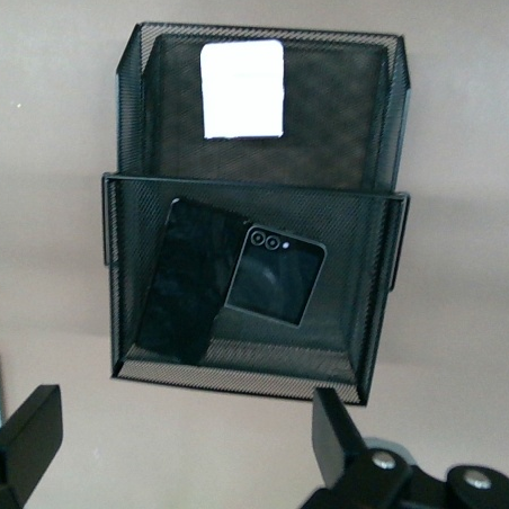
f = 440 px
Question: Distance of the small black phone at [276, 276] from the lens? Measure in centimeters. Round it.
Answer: 39 centimeters.

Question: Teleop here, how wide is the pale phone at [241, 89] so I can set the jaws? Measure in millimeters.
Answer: Around 76 millimeters, I'd say.

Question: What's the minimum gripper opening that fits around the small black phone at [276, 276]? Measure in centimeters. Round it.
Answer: Roughly 7 centimeters.

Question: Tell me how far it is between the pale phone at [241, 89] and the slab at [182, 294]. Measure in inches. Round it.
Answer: Just about 8 inches.

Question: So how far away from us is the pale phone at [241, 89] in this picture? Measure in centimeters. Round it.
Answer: Depth: 40 centimeters.

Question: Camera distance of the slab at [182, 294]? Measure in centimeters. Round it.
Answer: It's 41 centimeters away.

